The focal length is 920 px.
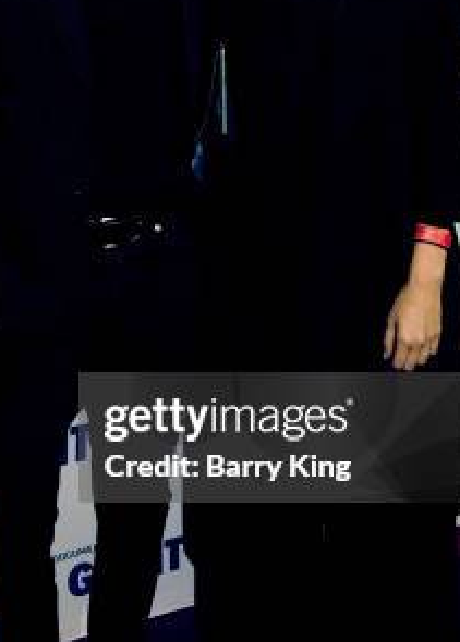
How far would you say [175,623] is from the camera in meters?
2.86

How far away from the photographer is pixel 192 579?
2924mm

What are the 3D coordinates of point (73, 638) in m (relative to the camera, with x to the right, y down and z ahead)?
(-0.47, 0.93, 2.83)

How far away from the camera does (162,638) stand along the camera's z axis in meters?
2.79

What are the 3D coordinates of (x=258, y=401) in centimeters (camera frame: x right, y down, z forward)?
(6, 18, 213)

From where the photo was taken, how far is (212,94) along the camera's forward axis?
191 centimetres

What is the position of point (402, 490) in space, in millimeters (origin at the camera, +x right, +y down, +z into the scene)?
(400, 393, 2284)

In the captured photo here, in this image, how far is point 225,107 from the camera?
1.89 metres

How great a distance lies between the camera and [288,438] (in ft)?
7.36

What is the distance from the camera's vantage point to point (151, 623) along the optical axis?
9.38ft

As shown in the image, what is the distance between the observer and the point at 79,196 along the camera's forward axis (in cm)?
182

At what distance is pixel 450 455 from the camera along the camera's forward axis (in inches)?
93.1
